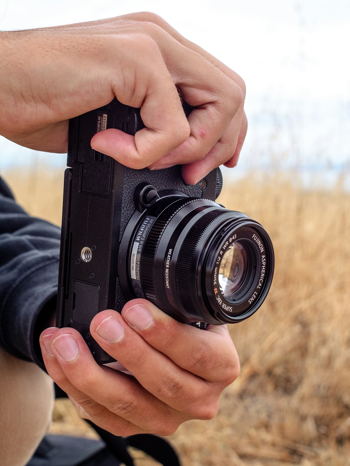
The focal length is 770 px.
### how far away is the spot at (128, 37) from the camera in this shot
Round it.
approx. 30 cm

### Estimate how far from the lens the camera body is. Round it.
approx. 33 cm

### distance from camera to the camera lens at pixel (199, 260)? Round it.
approx. 32 cm

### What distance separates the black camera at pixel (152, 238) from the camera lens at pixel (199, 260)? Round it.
approx. 3 cm

